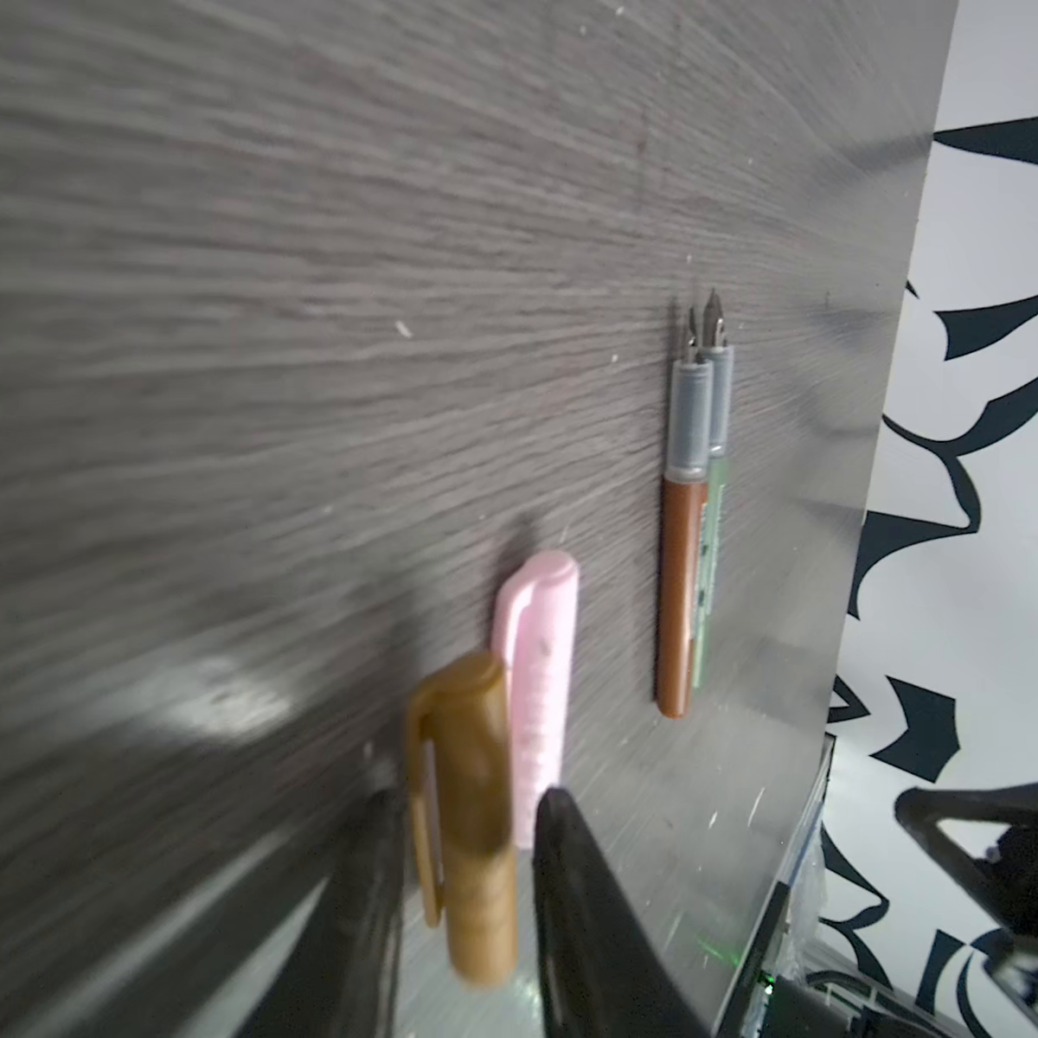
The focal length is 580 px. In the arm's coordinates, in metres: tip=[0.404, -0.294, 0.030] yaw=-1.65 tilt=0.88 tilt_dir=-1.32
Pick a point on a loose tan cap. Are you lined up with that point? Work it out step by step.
Loose tan cap: pixel (464, 763)
Going straight down, the gripper lands at: (461, 831)
Error right in the image: about 0.000 m
Error up in the image: about 0.011 m
Image right, in the arm's axes = (cos(yaw), sin(yaw)) = (cos(-1.65), sin(-1.65)) = (-0.079, -0.997)
Image up, in the arm's axes = (-sin(yaw), cos(yaw)) = (0.997, -0.079)
Move = error right * image right + error up * image up = 0.000 * (-0.079, -0.997) + 0.011 * (0.997, -0.079) = (0.011, -0.001) m
Target = tip + move = (0.404, -0.294) + (0.011, -0.001) = (0.415, -0.295) m
Distance to move = sqrt(0.011^2 + (-0.001)^2) = 0.011 m
Lined up (within 0.02 m)? 0.011 < 0.02, so yes
